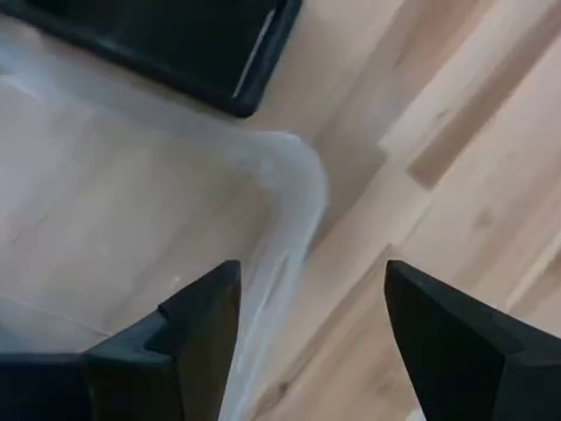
[request] How much deeper does the point at x=471, y=281 sit in the image than the point at x=400, y=292? [mm]
[reply] Roughly 141 millimeters.
[request] Estimate how far from the lens the point at x=338, y=45 is. [mm]
[reply] Roughly 226 millimeters.
[request] Camera-to-point at x=127, y=284 range? [mm]
[reply] Roughly 215 millimeters.
[request] What distance separates the point at x=316, y=392 from the camera? [mm]
[reply] Roughly 225 millimeters.
[request] what depth is the point at x=96, y=159 at
[mm]
[reply] Roughly 213 millimeters.
